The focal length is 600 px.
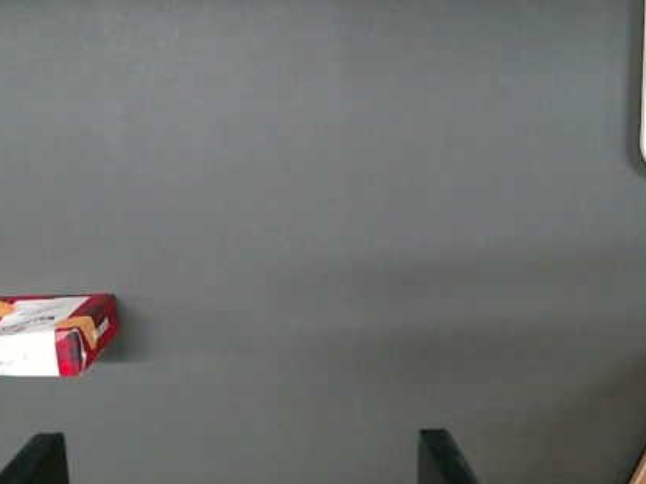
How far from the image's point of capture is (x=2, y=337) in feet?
1.471

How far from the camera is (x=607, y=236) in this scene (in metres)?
0.579

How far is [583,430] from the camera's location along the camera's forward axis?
2.001ft

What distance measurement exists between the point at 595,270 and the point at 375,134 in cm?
24.5

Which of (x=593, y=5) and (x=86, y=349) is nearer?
(x=86, y=349)

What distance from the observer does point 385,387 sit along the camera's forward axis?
0.593 metres

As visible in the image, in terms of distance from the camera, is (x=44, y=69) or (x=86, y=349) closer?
(x=86, y=349)

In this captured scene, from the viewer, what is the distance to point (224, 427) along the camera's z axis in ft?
1.931

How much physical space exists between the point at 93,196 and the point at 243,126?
0.153m

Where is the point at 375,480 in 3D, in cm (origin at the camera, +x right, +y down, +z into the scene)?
(5.2, 24.0, 60.9)

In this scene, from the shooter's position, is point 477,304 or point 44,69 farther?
point 477,304

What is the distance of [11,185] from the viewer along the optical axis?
537 mm

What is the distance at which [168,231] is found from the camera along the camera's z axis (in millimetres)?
554

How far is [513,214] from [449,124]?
10.3 cm

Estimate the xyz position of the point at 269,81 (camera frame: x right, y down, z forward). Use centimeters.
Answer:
(-4.9, -14.4, 53.8)

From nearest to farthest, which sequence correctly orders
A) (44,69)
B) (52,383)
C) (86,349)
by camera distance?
(86,349) → (44,69) → (52,383)

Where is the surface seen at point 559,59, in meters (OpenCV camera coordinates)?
(0.210, -0.163, 0.551)

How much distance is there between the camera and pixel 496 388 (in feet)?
1.966

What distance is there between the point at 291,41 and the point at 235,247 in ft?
0.634

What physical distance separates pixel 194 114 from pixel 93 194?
12.0 centimetres

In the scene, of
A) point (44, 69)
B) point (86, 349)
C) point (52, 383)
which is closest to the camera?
point (86, 349)

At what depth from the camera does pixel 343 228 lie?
0.565 meters

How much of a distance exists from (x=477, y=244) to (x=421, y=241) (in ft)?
0.172
